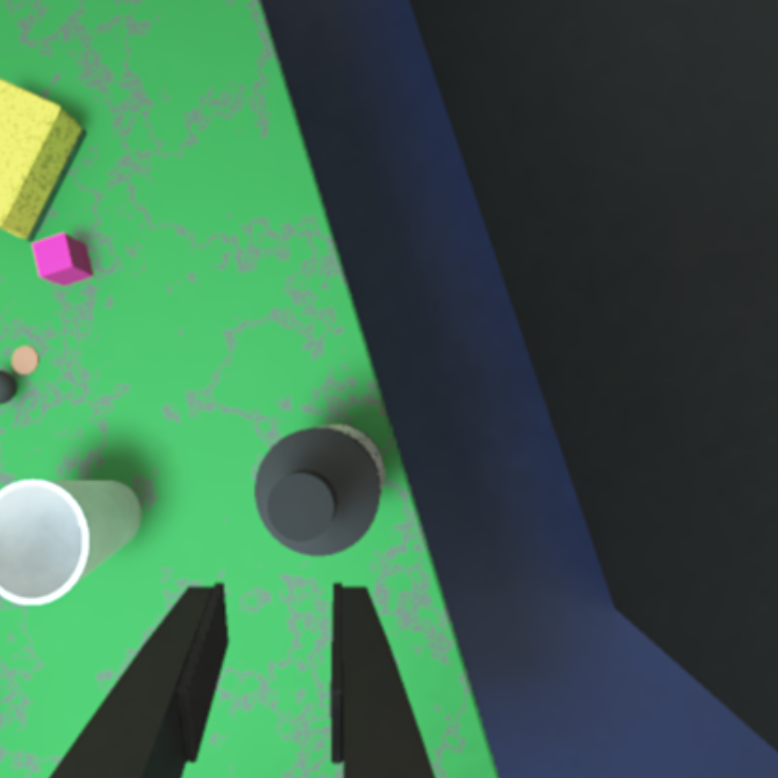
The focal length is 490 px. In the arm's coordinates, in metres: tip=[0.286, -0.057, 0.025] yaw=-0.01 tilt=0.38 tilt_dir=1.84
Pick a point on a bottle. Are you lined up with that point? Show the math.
Bottle: at (313, 496)
Spot straight below the gripper: (340, 509)
Error right in the image: about -0.010 m
Error up in the image: about 0.010 m
Image right, in the arm's axes = (cos(yaw), sin(yaw)) = (cos(-0.01), sin(-0.01)) = (1.000, -0.010)
Image up, in the arm's axes = (-sin(yaw), cos(yaw)) = (0.010, 1.000)
Move = error right * image right + error up * image up = -0.010 * (1.000, -0.010) + 0.010 * (0.010, 1.000) = (-0.010, 0.010) m
New position = tip + move = (0.286, -0.057) + (-0.010, 0.010) = (0.276, -0.047) m
Length of the move = sqrt((-0.010)^2 + 0.010^2) = 0.014 m
Lined up (within 0.02 m)? 0.014 < 0.02, so yes
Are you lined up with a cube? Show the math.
Cube: at (62, 259)
Spot straight below the gripper: (340, 509)
Error right in the image: about -0.221 m
Error up in the image: about 0.164 m
Image right, in the arm's axes = (cos(yaw), sin(yaw)) = (cos(-0.01), sin(-0.01)) = (1.000, -0.010)
Image up, in the arm's axes = (-sin(yaw), cos(yaw)) = (0.010, 1.000)
Move = error right * image right + error up * image up = -0.221 * (1.000, -0.010) + 0.164 * (0.010, 1.000) = (-0.219, 0.166) m
New position = tip + move = (0.286, -0.057) + (-0.219, 0.166) = (0.067, 0.109) m
Length of the move = sqrt((-0.219)^2 + 0.166^2) = 0.275 m
Lined up (within 0.02 m)? 0.275 >= 0.02, so no
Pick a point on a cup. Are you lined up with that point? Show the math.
Cup: at (49, 535)
Spot straight below the gripper: (340, 509)
Error right in the image: about -0.221 m
Error up in the image: about -0.040 m
Image right, in the arm's axes = (cos(yaw), sin(yaw)) = (cos(-0.01), sin(-0.01)) = (1.000, -0.010)
Image up, in the arm's axes = (-sin(yaw), cos(yaw)) = (0.010, 1.000)
Move = error right * image right + error up * image up = -0.221 * (1.000, -0.010) + (-0.040) * (0.010, 1.000) = (-0.221, -0.038) m
New position = tip + move = (0.286, -0.057) + (-0.221, -0.038) = (0.065, -0.095) m
Length of the move = sqrt((-0.221)^2 + (-0.038)^2) = 0.224 m
Lined up (within 0.02 m)? 0.224 >= 0.02, so no
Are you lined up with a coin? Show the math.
Coin: at (25, 360)
Spot straight below the gripper: (340, 509)
Error right in the image: about -0.269 m
Error up in the image: about 0.091 m
Image right, in the arm's axes = (cos(yaw), sin(yaw)) = (cos(-0.01), sin(-0.01)) = (1.000, -0.010)
Image up, in the arm's axes = (-sin(yaw), cos(yaw)) = (0.010, 1.000)
Move = error right * image right + error up * image up = -0.269 * (1.000, -0.010) + 0.091 * (0.010, 1.000) = (-0.268, 0.094) m
New position = tip + move = (0.286, -0.057) + (-0.268, 0.094) = (0.018, 0.037) m
Length of the move = sqrt((-0.268)^2 + 0.094^2) = 0.284 m
Lined up (within 0.02 m)? 0.284 >= 0.02, so no
